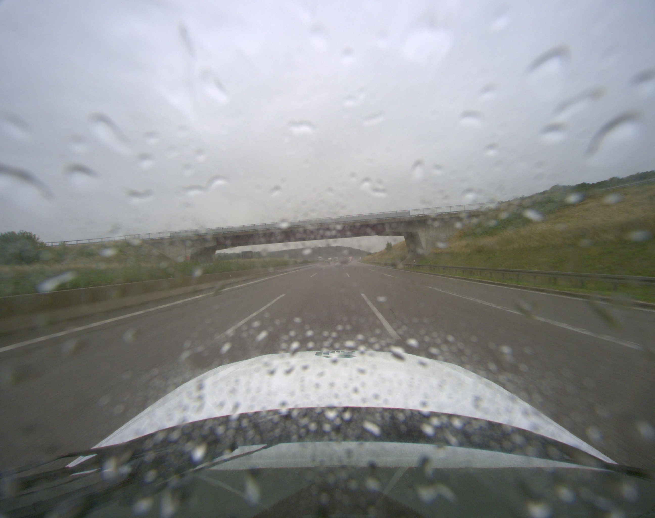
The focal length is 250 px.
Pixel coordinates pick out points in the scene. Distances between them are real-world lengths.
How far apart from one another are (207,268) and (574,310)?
16.9 meters

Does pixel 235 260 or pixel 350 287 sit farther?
pixel 235 260

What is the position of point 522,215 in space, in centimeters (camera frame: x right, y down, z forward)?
(2520, -545, 3235)

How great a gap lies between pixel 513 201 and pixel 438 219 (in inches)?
426

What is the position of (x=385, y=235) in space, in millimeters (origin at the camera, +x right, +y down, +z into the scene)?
(11842, -4852, 54248)

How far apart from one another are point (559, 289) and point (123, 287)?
57.8ft

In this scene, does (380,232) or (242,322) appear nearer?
(242,322)

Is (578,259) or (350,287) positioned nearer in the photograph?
(350,287)

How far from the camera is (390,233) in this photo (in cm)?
4913

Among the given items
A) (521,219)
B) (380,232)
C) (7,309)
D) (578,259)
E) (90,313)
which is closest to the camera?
(7,309)

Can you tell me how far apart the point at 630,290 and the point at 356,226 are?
1484 inches

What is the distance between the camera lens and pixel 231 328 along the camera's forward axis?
17.9 ft

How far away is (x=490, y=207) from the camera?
1582 inches

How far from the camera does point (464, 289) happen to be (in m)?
11.7

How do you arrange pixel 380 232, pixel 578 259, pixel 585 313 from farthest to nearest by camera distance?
pixel 380 232, pixel 578 259, pixel 585 313

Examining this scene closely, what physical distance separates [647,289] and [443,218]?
117 feet

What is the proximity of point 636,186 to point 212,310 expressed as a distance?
1658 inches

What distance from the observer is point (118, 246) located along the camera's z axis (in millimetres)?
46226

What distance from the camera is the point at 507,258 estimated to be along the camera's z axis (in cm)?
2125

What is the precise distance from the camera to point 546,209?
3052cm

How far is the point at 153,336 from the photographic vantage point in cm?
500

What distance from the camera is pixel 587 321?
5677 millimetres

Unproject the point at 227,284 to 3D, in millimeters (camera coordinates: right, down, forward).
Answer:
(-6800, 1718, 15886)
